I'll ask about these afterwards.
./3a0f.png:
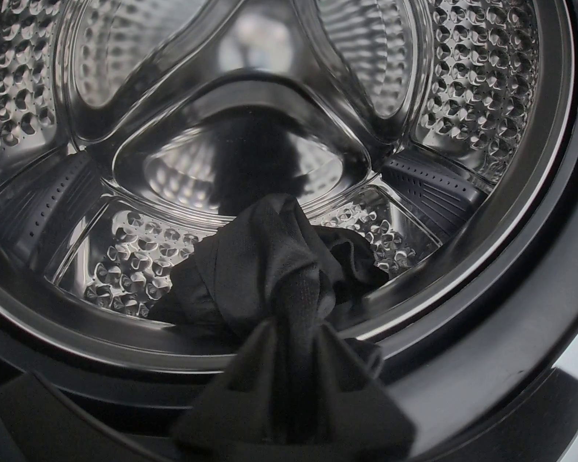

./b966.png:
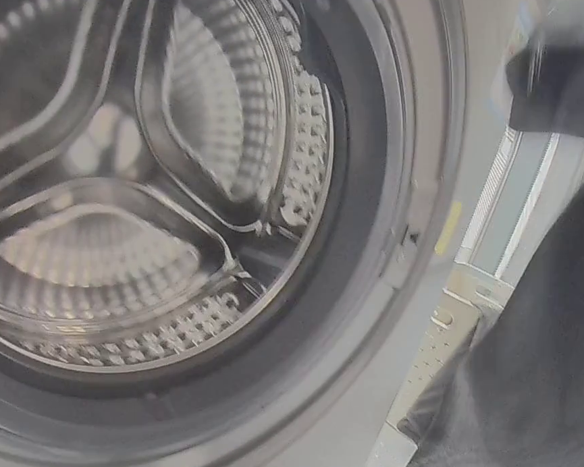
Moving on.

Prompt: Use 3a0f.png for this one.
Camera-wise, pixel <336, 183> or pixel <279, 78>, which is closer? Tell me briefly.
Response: It's pixel <279, 78>.

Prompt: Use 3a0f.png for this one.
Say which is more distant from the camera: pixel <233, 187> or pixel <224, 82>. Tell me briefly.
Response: pixel <233, 187>

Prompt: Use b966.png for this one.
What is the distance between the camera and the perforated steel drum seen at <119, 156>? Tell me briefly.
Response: Close to 41.0 centimeters.

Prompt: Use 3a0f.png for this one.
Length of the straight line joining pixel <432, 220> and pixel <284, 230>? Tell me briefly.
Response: Straight line: 20.0 centimeters.

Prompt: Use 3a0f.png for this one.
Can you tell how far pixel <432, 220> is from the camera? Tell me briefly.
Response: Maybe 19.7 centimeters.

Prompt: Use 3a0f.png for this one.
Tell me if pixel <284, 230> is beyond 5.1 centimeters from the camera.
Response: Yep.

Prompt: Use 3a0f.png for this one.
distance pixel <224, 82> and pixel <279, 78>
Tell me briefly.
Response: About 5.8 centimeters apart.

